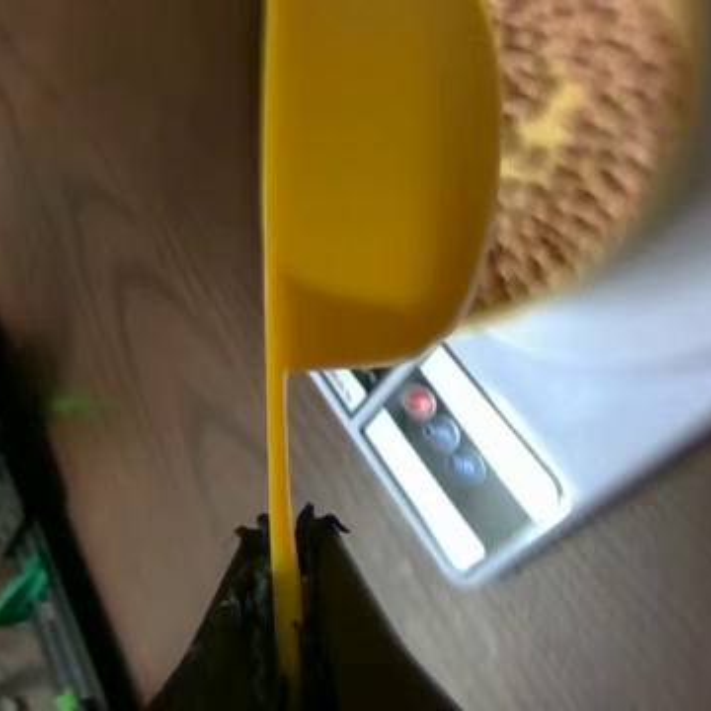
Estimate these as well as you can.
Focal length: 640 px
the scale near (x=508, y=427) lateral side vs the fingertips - Right.
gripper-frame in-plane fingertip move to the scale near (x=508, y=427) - Right: 3.1 inches, down: 1.6 inches.
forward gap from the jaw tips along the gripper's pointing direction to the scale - 4.4 inches.
